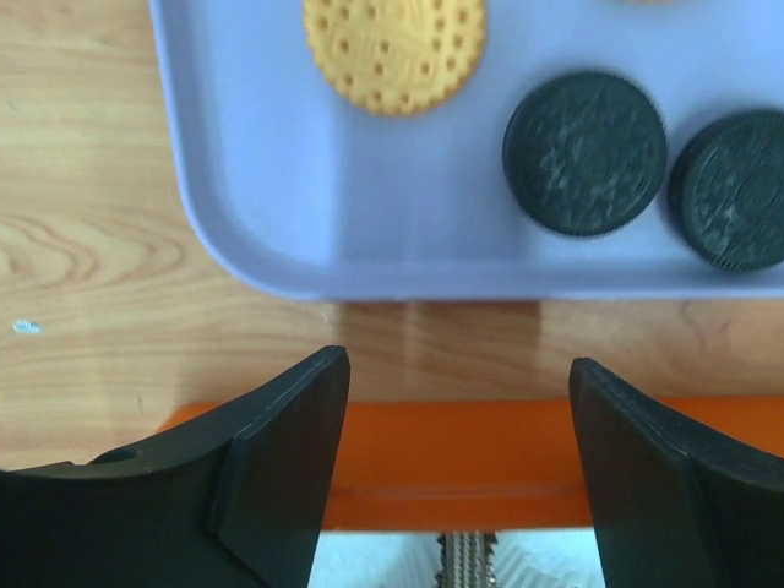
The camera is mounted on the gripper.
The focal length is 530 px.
Reply with right or left: which side of the dark cookie at (586, 141) is the golden cookie at (398, 48) on in the image?
left
Is the dark cookie at (586, 141) too wide to fit between the fingers when they open to 2 centimeters?
yes
I need the tray at (341, 214) at the dark cookie at (586, 141). Do I move it left or right in the picture?
right
Relative to the golden cookie at (398, 48), is the dark cookie at (586, 141) up or down in the image?
down
For moving the golden cookie at (398, 48) to the tray at (341, 214), state the direction in the image: up or down.
down
